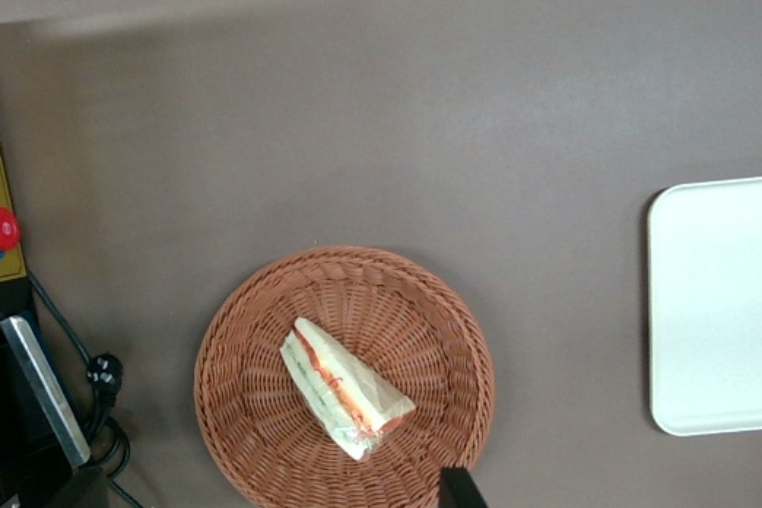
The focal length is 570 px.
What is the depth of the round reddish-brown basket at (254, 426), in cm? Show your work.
True size ~ 29.2 cm
Edges: (240, 491), (447, 284)
Size in the image = sqrt((447 - 240)**2 + (491 - 284)**2) = 293 px
Depth = focal length * true size / size in the image = 570 * 29.2 / 293 = 56.8 cm
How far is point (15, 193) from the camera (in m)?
0.582
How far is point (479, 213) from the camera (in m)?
0.577
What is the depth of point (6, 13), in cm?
55.6
